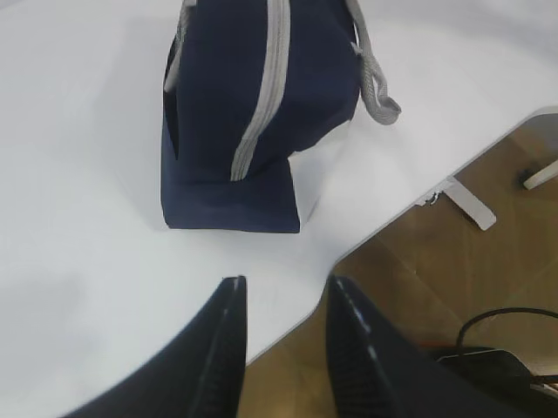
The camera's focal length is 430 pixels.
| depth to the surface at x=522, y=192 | 135.2 cm |
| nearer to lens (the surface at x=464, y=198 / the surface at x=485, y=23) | the surface at x=485, y=23 |
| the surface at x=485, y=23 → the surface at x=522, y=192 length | 94.7 cm |
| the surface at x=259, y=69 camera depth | 27.5 cm |
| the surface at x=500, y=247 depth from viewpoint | 126.3 cm |
